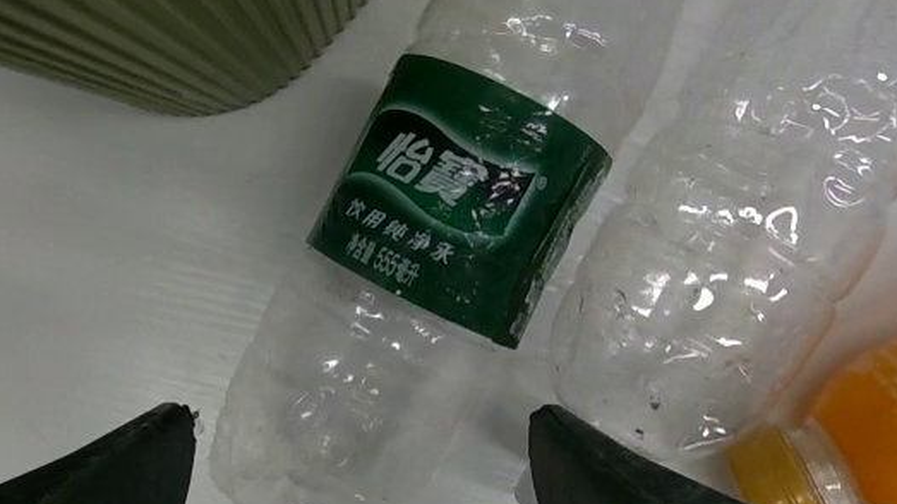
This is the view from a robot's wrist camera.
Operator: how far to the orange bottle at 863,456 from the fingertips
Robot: Straight-line range from the fingertips to the orange bottle at 863,456: 13.8 centimetres.
